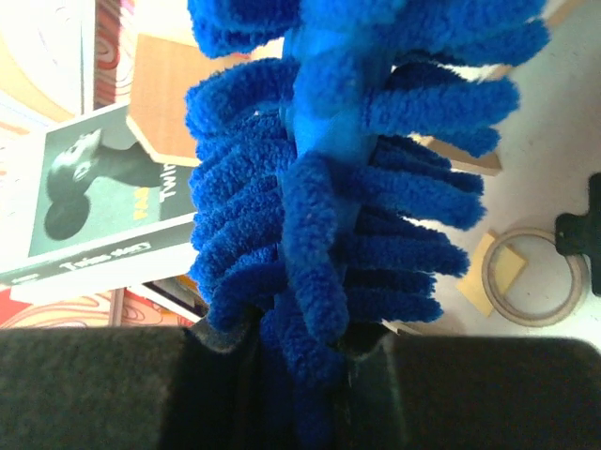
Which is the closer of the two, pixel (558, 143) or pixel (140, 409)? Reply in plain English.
Measured from the camera, the closer of pixel (558, 143) and pixel (140, 409) is pixel (140, 409).
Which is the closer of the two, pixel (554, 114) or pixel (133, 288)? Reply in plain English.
Measured from the camera, the closer of pixel (554, 114) and pixel (133, 288) is pixel (554, 114).
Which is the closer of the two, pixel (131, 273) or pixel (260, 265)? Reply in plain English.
Measured from the camera, the closer of pixel (131, 273) and pixel (260, 265) is pixel (260, 265).
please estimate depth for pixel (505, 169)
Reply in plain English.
From where the picture was taken, pixel (505, 169) is about 0.385 meters away.
